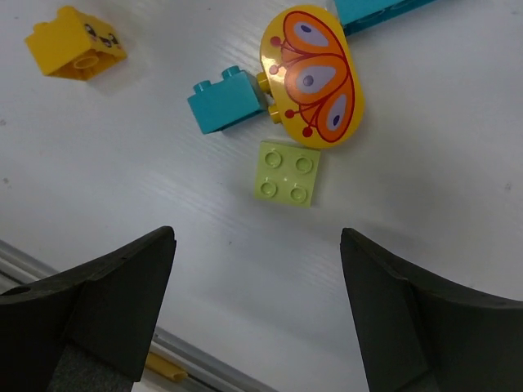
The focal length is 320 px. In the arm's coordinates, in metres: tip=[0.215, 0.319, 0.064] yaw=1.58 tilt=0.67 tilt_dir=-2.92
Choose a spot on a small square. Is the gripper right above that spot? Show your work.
Small square: at (288, 167)
Where the gripper would land: (271, 209)
Offset right in the picture ~ 0.012 m
Offset up in the picture ~ 0.028 m
Picture right, in the arm's axes = (cos(yaw), sin(yaw)) = (cos(1.58), sin(1.58)) = (-0.009, 1.000)
Picture up, in the arm's axes = (-sin(yaw), cos(yaw)) = (-1.000, -0.009)
Move = offset right * picture right + offset up * picture up = 0.012 * (-0.009, 1.000) + 0.028 * (-1.000, -0.009) = (-0.028, 0.012) m
Goal = tip + move = (0.215, 0.319) + (-0.028, 0.012) = (0.187, 0.331) m
Distance to move = sqrt((-0.028)**2 + 0.012**2) = 0.030 m
Lined up (within 0.02 m)? 0.030 >= 0.02, so no
